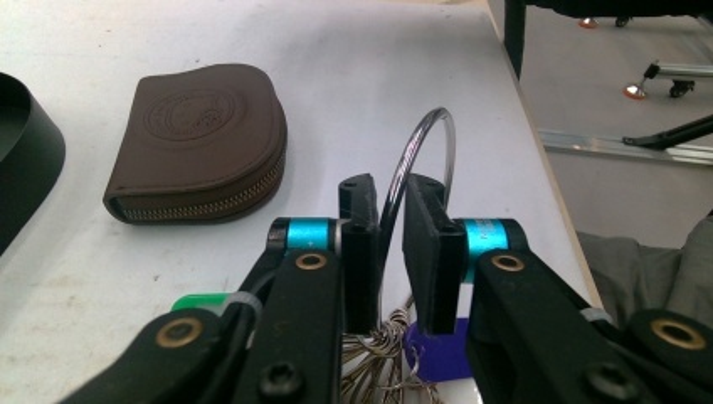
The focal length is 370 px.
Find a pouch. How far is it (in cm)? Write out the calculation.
Pixel: (199, 167)
Edges: (121, 143), (286, 143)
Size in the image = 286 - 121 = 165 px
Actual size: about 8.3 cm
Depth = focal length * actual size / size in the image = 370 * 8.3 / 165 = 18.6 cm
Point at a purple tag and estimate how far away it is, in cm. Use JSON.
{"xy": [444, 366], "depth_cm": 13.3}
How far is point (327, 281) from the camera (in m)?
0.07
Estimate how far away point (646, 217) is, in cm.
100.9
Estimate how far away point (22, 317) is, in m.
0.16
